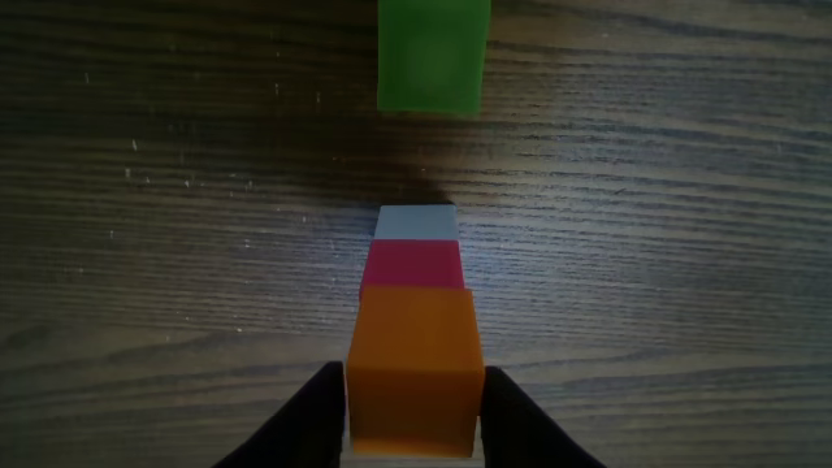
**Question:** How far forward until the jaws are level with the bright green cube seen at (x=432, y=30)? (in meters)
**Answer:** 0.039 meters

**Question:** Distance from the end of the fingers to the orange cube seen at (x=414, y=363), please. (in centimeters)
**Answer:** 2.1 centimeters

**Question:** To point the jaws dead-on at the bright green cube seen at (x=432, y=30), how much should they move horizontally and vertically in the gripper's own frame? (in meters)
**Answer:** 0.003 meters to the right and 0.074 meters up

